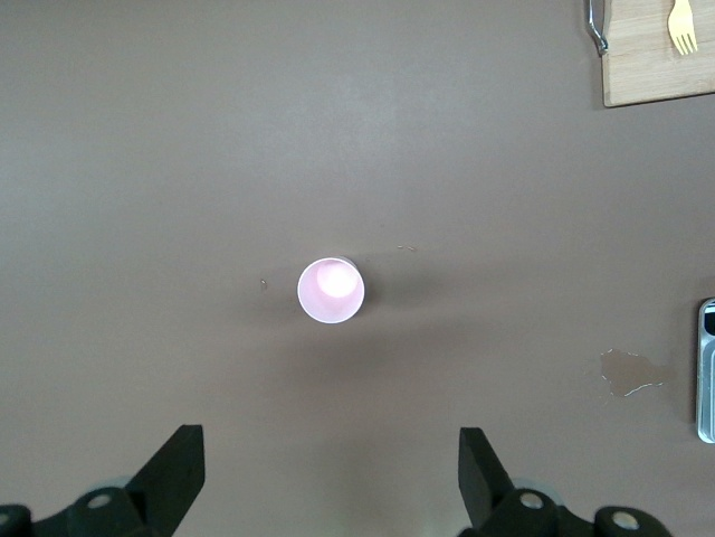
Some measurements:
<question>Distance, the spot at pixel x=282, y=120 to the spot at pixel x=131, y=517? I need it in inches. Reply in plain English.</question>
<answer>The vector from the spot at pixel x=282, y=120 to the spot at pixel x=131, y=517 has a length of 19.8 in.</answer>
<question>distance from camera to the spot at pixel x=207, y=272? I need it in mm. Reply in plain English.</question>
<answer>The z-distance from the camera to the spot at pixel x=207, y=272 is 575 mm.</answer>
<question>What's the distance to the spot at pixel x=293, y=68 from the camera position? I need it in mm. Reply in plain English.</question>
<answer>The spot at pixel x=293, y=68 is at a depth of 522 mm.</answer>
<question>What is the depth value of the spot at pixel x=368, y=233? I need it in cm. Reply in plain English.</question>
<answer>From the viewpoint of this photo, the spot at pixel x=368, y=233 is 55.9 cm away.</answer>
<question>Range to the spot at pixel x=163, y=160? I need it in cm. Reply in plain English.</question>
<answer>The spot at pixel x=163, y=160 lies at roughly 54.8 cm from the camera.</answer>
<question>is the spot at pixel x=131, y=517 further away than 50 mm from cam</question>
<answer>yes</answer>
